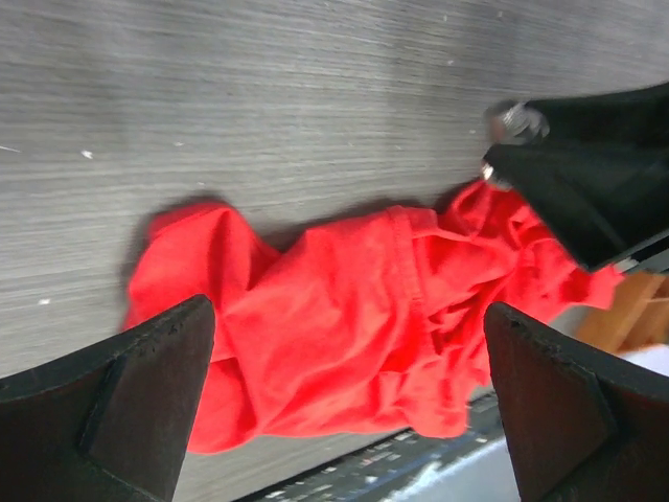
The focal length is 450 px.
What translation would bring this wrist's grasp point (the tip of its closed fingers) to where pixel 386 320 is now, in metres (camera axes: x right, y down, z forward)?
(0.031, 0.028, 0.151)

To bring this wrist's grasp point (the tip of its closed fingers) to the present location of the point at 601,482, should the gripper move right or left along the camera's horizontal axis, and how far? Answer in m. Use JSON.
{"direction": "right", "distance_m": 0.043}

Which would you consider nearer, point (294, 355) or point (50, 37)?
point (50, 37)

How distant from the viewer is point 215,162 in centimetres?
22.0

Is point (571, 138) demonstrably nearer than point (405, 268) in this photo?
Yes

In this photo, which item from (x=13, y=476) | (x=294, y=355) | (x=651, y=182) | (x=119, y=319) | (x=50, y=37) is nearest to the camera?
(x=13, y=476)

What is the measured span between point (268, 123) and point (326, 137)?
0.04 m

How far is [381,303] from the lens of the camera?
0.948ft

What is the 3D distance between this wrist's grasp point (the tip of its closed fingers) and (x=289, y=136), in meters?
0.12

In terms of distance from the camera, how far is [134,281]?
0.21 meters

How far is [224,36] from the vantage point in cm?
19.5

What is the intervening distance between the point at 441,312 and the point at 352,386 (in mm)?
82

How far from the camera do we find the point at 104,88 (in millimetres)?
182

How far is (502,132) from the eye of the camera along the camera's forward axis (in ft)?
0.77

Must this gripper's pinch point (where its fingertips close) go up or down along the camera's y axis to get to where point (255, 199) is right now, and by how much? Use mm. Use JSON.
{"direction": "up", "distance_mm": 46}

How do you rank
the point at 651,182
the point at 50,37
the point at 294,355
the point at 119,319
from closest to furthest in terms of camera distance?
the point at 50,37
the point at 651,182
the point at 119,319
the point at 294,355

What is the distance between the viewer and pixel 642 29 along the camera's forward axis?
337mm

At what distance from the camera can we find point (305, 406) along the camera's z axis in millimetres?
301

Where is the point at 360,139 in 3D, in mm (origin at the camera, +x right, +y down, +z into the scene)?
(15, -63, 255)

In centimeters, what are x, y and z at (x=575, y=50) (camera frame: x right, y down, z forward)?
(17.0, -14.1, 30.9)

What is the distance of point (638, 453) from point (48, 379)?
9.8 cm

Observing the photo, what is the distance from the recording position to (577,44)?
30.7cm

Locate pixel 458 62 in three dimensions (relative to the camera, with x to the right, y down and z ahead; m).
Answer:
(0.073, -0.111, 0.263)

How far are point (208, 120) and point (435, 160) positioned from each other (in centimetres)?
14.9

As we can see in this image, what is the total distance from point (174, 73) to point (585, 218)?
0.663 feet

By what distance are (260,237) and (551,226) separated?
6.09 inches

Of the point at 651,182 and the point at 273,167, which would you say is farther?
the point at 273,167
